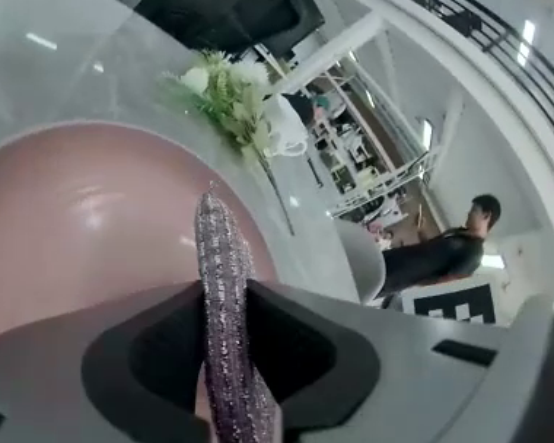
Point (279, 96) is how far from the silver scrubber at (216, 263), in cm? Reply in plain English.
roughly 35.7 cm

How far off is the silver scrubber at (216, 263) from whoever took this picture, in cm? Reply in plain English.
Around 9.4 cm.

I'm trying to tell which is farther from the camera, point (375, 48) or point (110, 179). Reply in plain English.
The farther one is point (375, 48).

